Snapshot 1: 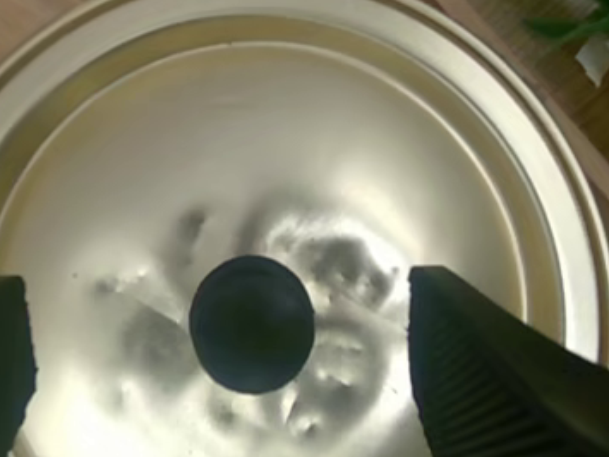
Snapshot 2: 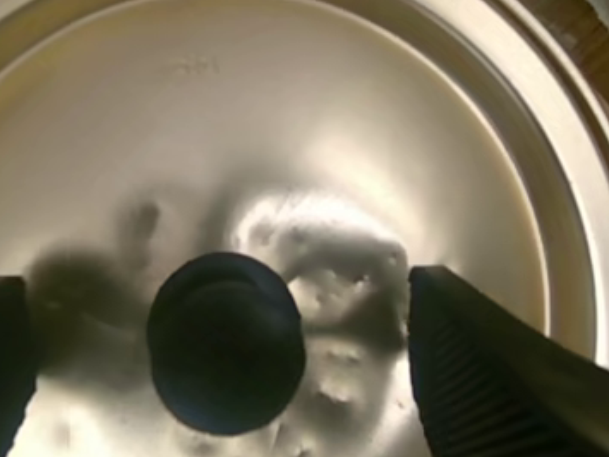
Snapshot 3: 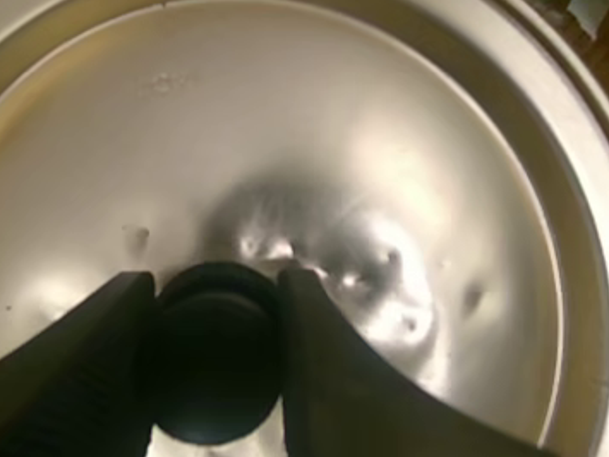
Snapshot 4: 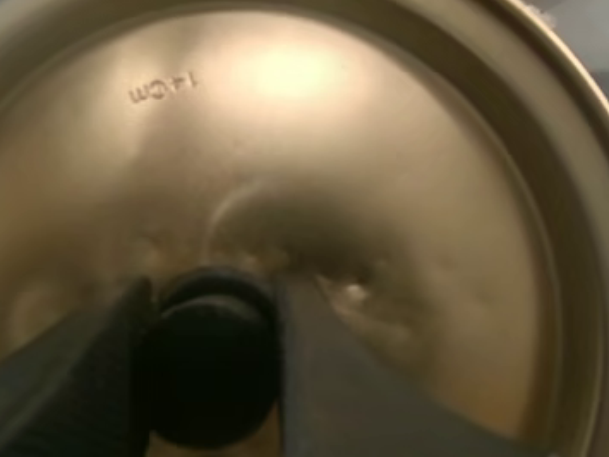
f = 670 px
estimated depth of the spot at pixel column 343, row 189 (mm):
144
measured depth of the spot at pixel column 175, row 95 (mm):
143
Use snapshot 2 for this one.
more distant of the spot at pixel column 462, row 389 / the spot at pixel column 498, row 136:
spot at pixel column 498, row 136
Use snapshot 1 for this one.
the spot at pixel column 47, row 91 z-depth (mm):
156
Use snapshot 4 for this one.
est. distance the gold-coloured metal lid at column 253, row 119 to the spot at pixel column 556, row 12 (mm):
2076
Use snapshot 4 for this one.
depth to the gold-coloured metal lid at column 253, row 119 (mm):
143
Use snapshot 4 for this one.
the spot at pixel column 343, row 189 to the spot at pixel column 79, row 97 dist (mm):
61
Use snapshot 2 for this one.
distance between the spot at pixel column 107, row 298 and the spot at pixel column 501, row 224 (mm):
80
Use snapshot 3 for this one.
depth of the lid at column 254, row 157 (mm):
143
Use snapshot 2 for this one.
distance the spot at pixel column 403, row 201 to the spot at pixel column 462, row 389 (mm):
47
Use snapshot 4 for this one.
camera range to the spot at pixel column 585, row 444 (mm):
141
